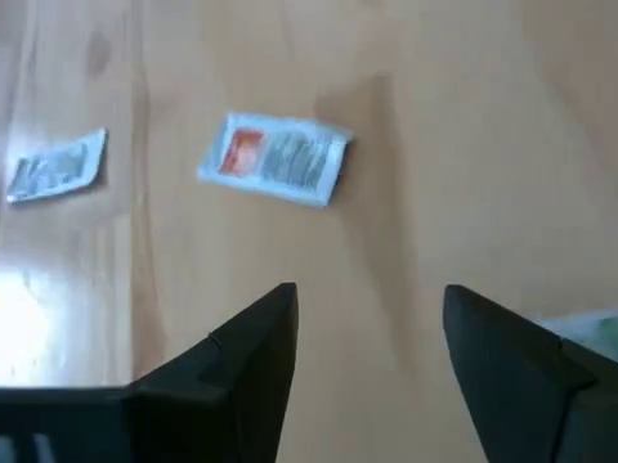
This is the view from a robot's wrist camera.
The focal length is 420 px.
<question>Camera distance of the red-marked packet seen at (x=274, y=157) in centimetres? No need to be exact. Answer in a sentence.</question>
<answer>It's 17 centimeters away.</answer>
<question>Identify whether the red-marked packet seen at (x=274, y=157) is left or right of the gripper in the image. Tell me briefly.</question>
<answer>Should be left.</answer>
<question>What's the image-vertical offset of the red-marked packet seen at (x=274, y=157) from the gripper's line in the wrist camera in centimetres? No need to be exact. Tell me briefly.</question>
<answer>3 centimeters up.</answer>
